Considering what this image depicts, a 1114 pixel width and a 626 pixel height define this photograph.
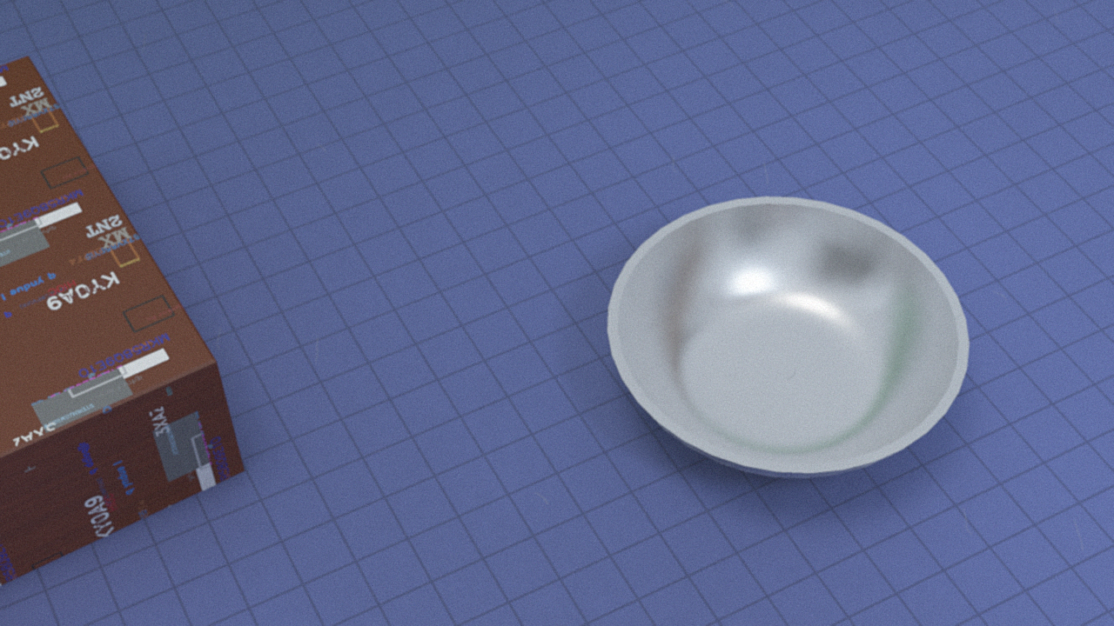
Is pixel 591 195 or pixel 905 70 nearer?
pixel 591 195

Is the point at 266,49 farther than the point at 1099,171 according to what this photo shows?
Yes

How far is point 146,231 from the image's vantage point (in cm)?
55.5

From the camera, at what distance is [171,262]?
0.546 m

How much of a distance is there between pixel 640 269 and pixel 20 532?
0.632ft

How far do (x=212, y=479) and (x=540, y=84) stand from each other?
197 mm

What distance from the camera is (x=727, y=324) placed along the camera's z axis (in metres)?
0.522

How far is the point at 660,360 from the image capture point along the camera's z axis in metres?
0.506

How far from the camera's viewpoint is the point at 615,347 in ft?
1.591

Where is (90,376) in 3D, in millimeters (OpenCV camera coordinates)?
(-125, 17, 448)

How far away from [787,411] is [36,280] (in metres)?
0.220

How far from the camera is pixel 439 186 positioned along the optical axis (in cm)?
56.8

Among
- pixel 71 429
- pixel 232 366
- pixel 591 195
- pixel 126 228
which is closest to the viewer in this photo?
pixel 71 429

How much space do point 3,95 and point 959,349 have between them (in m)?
0.300

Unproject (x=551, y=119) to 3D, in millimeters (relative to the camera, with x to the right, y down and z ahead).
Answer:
(-2, -68, 589)

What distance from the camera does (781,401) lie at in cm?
50.3

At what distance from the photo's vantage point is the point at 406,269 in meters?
0.544
